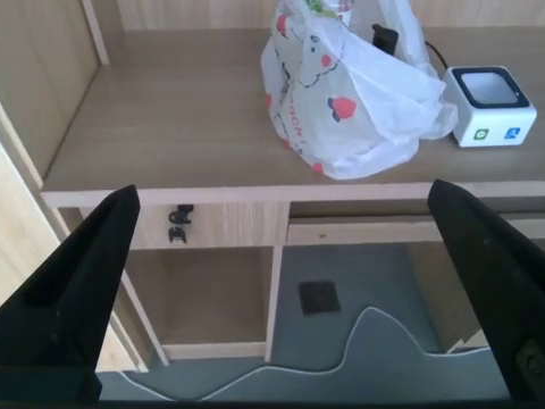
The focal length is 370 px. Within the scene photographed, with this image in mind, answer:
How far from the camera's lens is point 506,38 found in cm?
79.4

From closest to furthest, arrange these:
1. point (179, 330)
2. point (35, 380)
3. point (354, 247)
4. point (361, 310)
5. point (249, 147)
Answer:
point (35, 380) < point (249, 147) < point (179, 330) < point (361, 310) < point (354, 247)

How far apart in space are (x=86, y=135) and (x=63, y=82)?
0.08 m

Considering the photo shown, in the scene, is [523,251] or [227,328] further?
[227,328]

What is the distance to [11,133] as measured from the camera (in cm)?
40.0

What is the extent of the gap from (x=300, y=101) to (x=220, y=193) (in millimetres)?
148

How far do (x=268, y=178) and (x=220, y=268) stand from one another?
0.58 meters

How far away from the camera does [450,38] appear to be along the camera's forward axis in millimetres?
776

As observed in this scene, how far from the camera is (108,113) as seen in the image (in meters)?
0.55

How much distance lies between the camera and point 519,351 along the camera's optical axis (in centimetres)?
9.0

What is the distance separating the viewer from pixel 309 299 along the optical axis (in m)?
1.09

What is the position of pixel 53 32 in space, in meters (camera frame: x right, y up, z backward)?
(-0.297, 0.233, -0.486)

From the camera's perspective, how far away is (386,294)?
1.12m

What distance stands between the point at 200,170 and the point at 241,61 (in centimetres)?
28.0

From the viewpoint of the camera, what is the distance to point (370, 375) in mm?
980

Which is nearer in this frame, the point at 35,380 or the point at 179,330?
the point at 35,380

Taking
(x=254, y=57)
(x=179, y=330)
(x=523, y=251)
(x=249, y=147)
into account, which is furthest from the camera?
(x=179, y=330)

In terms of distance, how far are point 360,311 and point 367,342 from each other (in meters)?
0.09

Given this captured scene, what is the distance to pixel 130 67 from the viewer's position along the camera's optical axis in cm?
63.5

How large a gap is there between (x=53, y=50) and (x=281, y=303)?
838 millimetres

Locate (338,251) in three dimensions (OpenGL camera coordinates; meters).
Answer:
(0.207, -0.151, -1.206)

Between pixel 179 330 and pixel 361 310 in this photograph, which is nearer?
pixel 179 330

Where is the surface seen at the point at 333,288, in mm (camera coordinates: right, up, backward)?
(177, -250, -1124)
